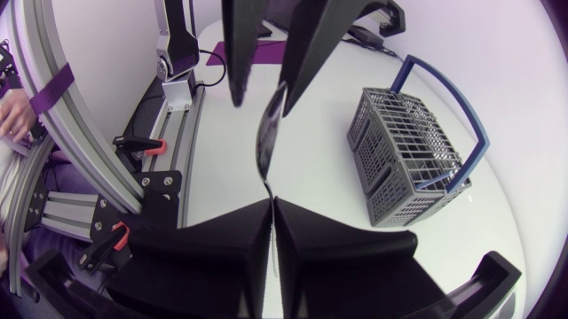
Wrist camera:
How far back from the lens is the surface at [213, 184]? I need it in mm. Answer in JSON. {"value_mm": 319}
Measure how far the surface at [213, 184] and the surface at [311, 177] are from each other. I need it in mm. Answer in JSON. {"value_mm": 166}
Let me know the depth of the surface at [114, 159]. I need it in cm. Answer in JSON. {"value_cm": 14.3}
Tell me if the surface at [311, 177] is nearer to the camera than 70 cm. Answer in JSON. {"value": true}
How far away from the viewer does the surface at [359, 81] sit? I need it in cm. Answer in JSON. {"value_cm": 59.0}
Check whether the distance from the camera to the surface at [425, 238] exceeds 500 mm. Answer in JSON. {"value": false}
